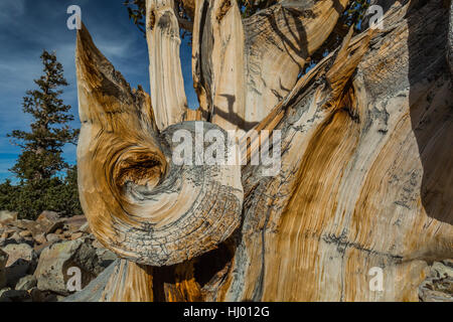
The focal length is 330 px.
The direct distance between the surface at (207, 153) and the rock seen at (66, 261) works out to 166 cm.
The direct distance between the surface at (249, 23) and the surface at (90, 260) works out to 196 cm.
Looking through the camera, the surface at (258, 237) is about 125 cm away.
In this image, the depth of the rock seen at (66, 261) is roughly 225 cm.
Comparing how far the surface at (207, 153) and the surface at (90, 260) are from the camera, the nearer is the surface at (207, 153).
